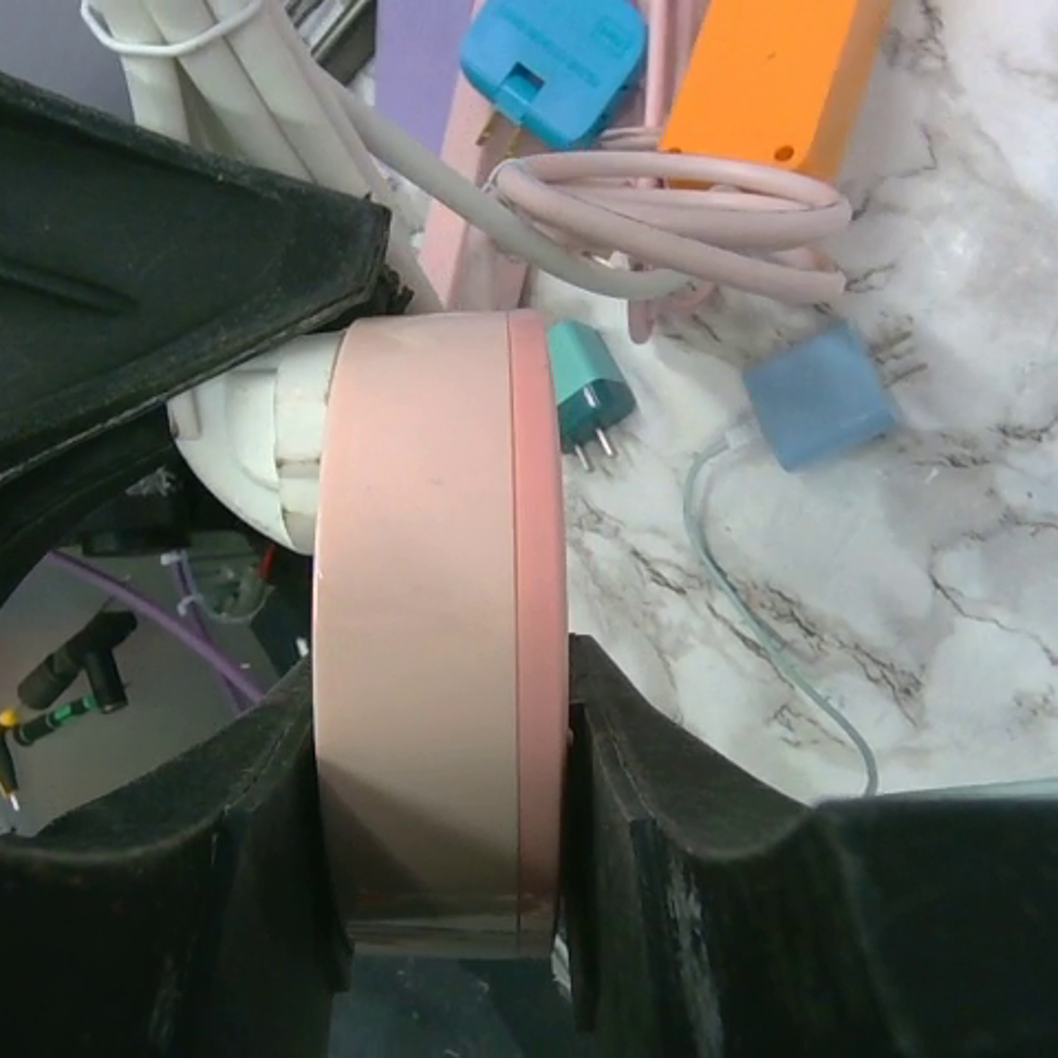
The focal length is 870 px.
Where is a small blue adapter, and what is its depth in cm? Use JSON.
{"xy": [556, 65], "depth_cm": 32.9}
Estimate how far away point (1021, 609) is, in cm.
29.6
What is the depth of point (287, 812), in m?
0.084
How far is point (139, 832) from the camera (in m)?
0.066
